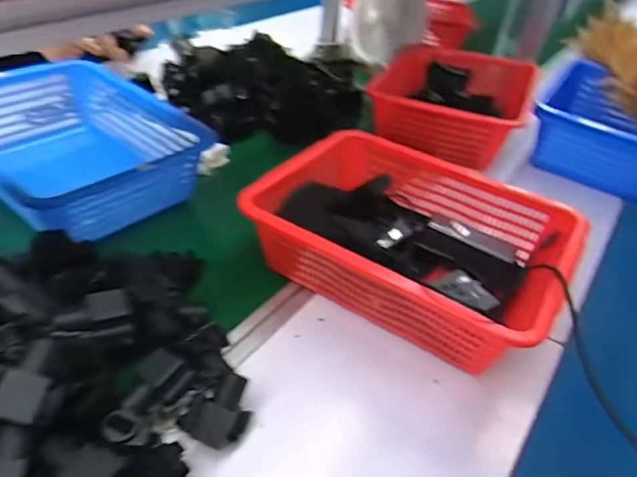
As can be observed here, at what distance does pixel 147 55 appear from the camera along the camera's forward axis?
112.8 centimetres

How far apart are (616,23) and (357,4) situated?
1.914 ft

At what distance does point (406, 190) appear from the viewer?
2.553ft

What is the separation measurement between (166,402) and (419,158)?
0.513 metres

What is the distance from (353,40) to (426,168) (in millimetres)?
722

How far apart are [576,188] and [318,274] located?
596 mm

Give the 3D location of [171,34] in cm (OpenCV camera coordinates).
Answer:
(-32.5, -44.7, 111.8)

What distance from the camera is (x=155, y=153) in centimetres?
84.8

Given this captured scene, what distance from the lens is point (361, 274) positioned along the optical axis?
572 millimetres

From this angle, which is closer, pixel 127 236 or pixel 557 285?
pixel 557 285

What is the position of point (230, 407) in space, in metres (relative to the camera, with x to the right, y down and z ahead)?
(-0.087, 0.167, 0.473)

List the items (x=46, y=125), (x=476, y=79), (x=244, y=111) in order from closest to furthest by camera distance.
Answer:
(x=46, y=125), (x=244, y=111), (x=476, y=79)

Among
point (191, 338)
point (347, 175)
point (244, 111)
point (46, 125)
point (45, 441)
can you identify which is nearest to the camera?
point (45, 441)

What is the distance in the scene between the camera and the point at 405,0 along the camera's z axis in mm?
1213

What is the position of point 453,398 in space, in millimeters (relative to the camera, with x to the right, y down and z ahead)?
(160, 191, 583)

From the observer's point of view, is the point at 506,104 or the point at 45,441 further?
the point at 506,104

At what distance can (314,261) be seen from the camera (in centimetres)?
60.9

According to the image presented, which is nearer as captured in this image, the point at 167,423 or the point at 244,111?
the point at 167,423

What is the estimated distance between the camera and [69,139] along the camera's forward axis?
0.865 meters

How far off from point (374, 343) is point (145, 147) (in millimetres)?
536

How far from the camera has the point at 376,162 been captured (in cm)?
79.3

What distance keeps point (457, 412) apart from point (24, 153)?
0.756m

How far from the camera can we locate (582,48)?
1205 millimetres
